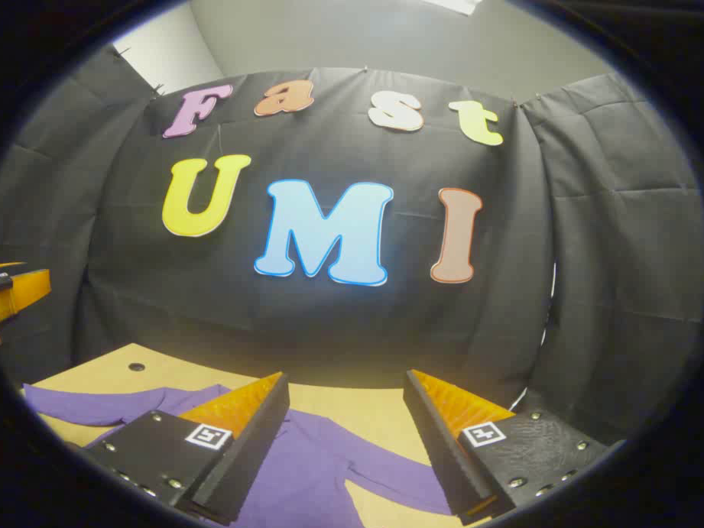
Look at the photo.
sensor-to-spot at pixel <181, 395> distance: 385 mm
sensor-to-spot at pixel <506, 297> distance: 616 mm
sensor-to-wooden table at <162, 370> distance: 456 mm
